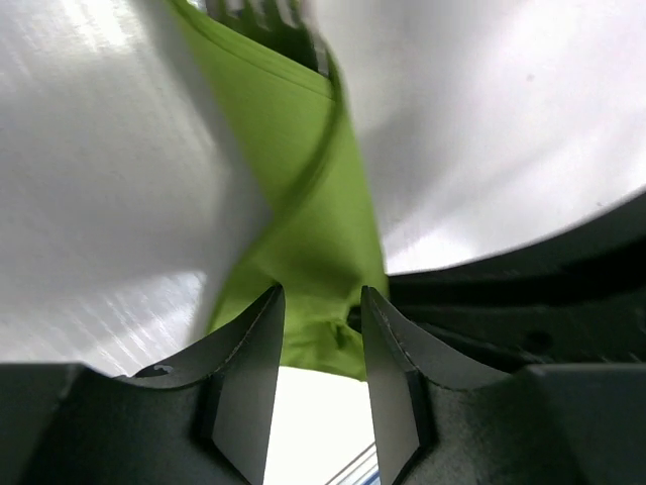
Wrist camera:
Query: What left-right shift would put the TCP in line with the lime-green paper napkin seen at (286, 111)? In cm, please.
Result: left by 1.0 cm
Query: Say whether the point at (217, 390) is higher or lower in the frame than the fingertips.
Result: lower
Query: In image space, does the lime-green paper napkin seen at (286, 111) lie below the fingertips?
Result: no
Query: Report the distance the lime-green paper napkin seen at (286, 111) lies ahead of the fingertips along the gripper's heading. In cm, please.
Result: roughly 2.0 cm
